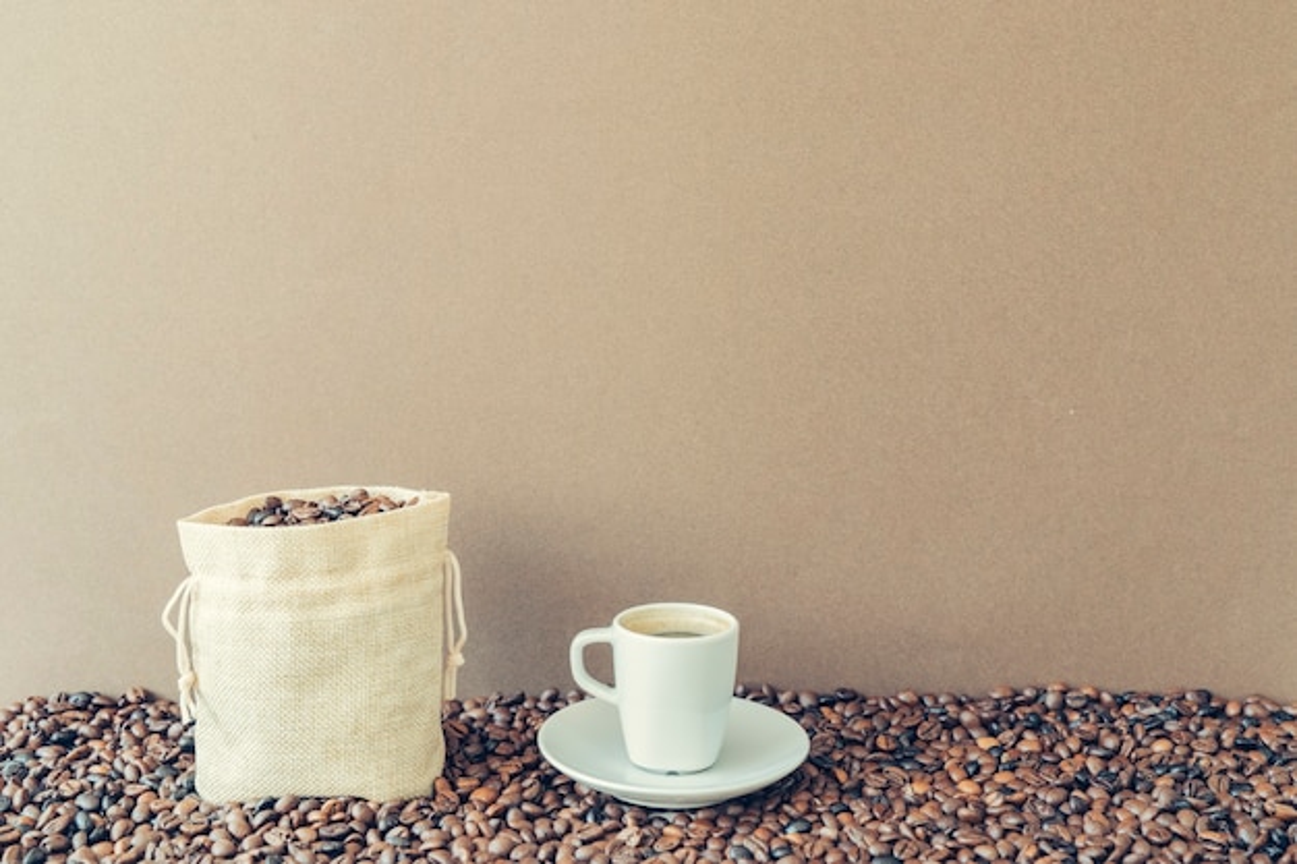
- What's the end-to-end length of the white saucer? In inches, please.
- About 4.7 inches
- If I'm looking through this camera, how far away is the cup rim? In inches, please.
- About 32.5 inches
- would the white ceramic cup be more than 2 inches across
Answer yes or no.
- Yes
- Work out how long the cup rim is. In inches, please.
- About 2.2 inches
